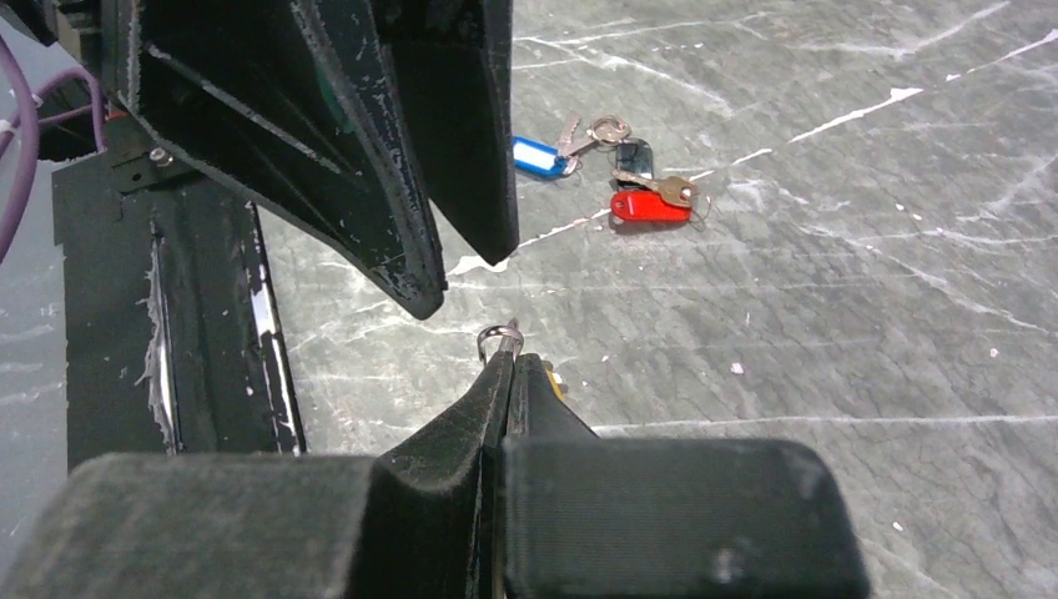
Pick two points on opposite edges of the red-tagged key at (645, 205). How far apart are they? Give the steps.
Real span ≈ 4.3 cm
Edge pixels: (610, 204), (684, 207)
Span in the image = √((684 − 610)² + (207 − 204)²) = 74 px
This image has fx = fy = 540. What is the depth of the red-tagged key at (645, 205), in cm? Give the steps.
Distance from the camera = focal length × real span / span in the image = 540 × 4.3 / 74 = 31.4 cm
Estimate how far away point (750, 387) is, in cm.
27.7
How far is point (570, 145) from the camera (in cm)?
34.8
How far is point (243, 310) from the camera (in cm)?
31.7
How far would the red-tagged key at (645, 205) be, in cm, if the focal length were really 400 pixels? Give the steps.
Distance from the camera = focal length × real span / span in the image = 400 × 4.3 / 74 = 23.2 cm
